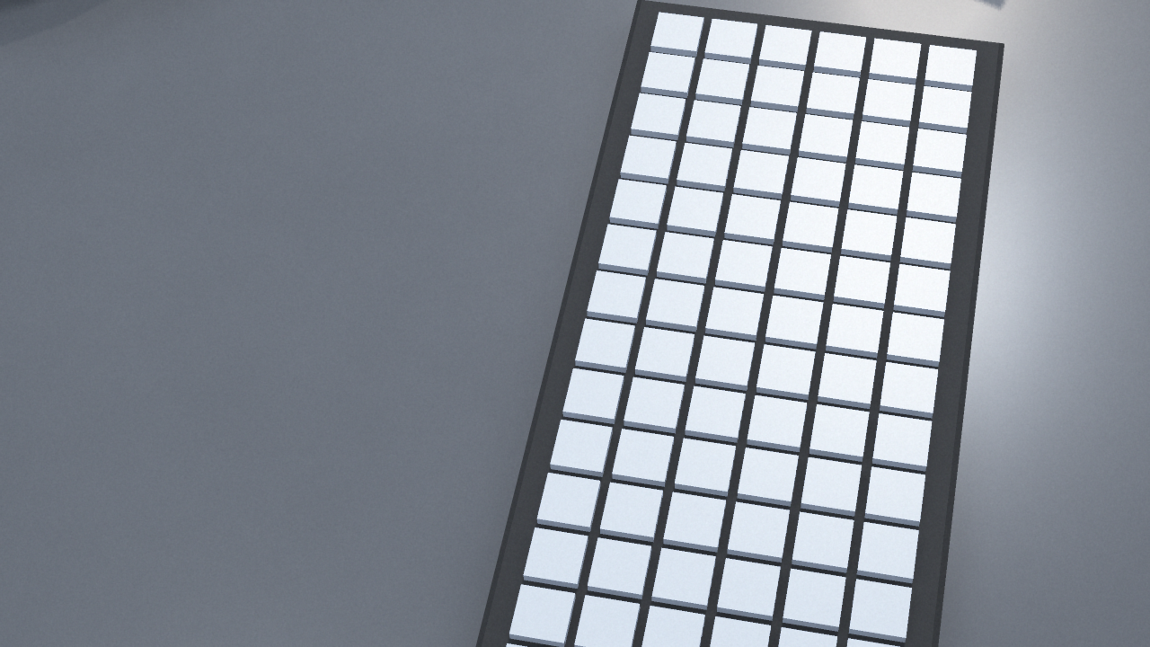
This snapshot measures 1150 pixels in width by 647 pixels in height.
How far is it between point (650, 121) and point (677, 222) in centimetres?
4.4

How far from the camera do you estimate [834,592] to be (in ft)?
1.893

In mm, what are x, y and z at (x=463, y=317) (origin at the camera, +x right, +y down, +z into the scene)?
(-37, -2, 657)

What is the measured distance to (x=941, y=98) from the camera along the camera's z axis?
26.76 inches

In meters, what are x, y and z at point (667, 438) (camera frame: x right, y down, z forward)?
(0.028, 0.035, 0.608)

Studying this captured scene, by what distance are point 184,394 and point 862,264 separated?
22.1 centimetres

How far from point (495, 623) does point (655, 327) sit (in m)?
0.113

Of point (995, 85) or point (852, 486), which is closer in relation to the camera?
point (852, 486)

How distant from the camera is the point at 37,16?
741mm

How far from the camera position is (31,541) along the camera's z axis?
61.6 cm

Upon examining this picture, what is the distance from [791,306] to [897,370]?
0.130ft

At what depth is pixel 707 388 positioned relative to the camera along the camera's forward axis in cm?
61.8

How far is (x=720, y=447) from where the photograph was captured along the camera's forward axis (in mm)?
606

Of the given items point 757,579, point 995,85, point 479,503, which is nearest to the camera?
point 757,579

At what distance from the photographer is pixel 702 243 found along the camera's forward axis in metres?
0.649

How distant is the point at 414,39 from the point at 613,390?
0.179m

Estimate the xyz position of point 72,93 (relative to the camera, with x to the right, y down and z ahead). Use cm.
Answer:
(-18.0, -8.3, 71.9)

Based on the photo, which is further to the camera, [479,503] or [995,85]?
[995,85]

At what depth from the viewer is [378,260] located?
2.204 feet

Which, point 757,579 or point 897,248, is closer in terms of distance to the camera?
point 757,579

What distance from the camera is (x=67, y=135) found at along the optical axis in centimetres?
70.8

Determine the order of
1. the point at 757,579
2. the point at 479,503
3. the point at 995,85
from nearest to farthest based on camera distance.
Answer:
the point at 757,579 → the point at 479,503 → the point at 995,85

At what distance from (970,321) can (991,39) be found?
5.23 inches
